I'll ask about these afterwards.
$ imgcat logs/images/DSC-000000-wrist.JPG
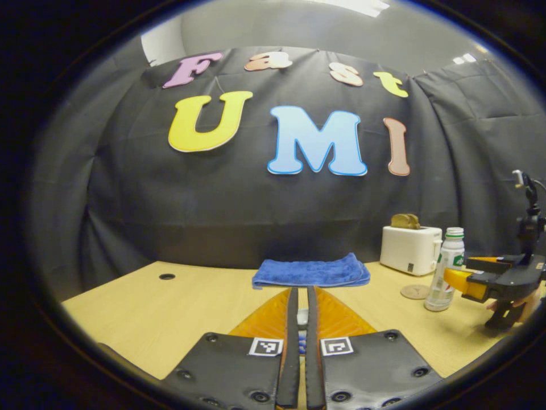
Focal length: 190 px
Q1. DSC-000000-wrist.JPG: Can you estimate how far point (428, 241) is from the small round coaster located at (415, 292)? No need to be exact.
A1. 177mm

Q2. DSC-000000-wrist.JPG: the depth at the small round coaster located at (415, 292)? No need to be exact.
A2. 314mm

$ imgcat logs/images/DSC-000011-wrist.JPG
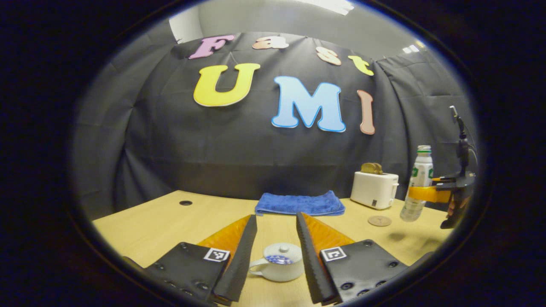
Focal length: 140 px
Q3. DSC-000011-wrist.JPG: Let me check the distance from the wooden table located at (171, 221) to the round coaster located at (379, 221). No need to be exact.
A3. 703mm

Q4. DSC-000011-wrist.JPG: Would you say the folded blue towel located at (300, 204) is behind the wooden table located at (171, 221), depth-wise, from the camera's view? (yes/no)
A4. yes

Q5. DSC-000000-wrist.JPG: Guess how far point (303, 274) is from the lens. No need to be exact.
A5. 509mm

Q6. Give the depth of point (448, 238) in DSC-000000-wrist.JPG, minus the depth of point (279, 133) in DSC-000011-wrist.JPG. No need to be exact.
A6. -376mm

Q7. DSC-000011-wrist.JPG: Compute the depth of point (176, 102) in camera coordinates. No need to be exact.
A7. 546mm

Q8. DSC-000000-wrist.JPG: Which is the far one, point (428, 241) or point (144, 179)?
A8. point (144, 179)

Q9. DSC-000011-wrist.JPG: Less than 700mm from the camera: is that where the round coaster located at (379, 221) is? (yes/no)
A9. yes

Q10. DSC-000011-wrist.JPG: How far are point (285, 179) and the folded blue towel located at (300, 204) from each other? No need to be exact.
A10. 149mm

